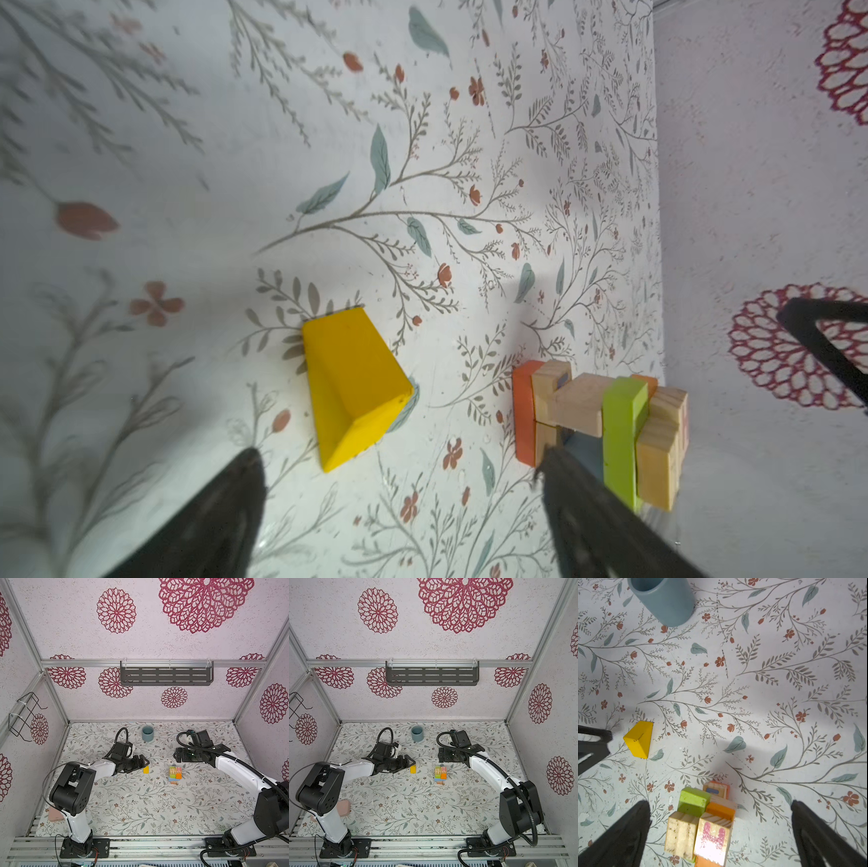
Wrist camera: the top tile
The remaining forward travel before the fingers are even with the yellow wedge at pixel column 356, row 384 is 30 mm.
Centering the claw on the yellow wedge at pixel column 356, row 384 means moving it 17 mm left and 1 mm up.
